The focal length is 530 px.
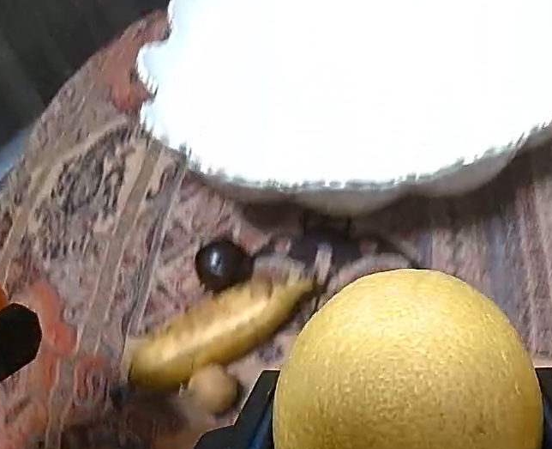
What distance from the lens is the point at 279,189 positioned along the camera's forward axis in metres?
0.233

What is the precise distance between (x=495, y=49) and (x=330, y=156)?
0.134 m

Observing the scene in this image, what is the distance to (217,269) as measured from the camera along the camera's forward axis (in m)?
0.269

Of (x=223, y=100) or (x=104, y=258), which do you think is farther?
(x=223, y=100)

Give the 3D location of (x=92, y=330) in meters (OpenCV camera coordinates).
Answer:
(-0.110, 0.059, 0.293)

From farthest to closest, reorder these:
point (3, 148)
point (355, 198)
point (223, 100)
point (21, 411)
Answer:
point (3, 148), point (223, 100), point (21, 411), point (355, 198)

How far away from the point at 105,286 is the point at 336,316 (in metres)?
0.242

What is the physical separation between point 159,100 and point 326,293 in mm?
151

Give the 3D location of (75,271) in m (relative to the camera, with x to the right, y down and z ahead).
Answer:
(-0.131, 0.029, 0.324)

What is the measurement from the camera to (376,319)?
9.1cm

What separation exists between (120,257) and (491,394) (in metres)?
0.273

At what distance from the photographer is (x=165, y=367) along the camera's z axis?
24.3 centimetres

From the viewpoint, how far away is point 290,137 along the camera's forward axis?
1.059 ft

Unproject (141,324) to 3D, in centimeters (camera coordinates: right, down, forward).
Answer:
(-7.7, 5.3, 28.5)

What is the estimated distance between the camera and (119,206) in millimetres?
344

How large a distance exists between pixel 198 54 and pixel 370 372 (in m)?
0.313

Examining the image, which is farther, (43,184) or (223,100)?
(43,184)

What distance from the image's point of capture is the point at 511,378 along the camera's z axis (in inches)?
3.26

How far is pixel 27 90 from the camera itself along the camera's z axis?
0.529 meters

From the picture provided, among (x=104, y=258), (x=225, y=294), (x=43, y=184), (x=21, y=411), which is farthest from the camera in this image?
(x=43, y=184)

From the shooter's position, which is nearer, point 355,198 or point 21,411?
point 355,198

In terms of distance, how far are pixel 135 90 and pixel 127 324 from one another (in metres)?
0.214

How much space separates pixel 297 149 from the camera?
0.314 metres
